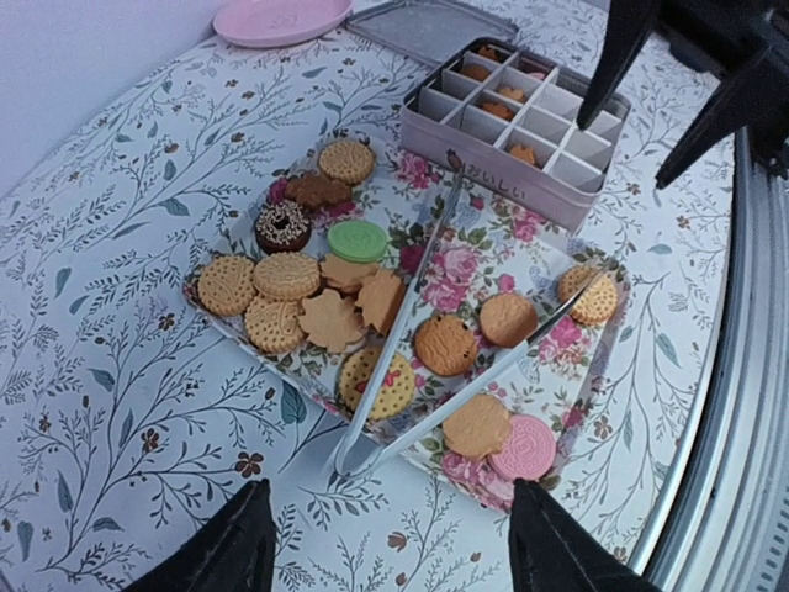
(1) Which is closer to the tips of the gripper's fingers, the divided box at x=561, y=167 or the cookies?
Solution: The cookies.
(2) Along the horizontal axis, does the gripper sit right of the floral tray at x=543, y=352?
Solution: No.
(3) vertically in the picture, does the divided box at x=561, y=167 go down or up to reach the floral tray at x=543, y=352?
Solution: Down.
